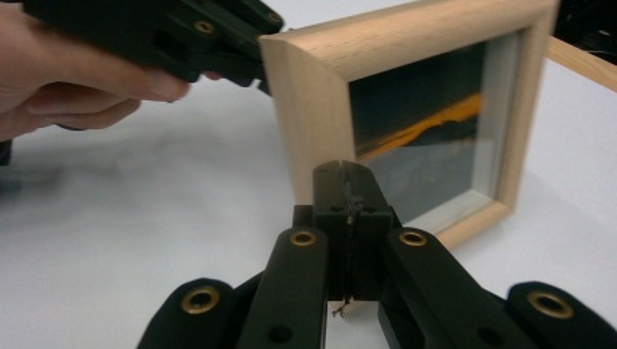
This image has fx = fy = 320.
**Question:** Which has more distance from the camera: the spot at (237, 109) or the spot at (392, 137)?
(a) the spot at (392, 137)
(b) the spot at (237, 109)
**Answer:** b

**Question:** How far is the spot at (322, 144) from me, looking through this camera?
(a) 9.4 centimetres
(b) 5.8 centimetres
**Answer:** a

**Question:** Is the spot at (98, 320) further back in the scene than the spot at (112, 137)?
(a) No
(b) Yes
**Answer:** a

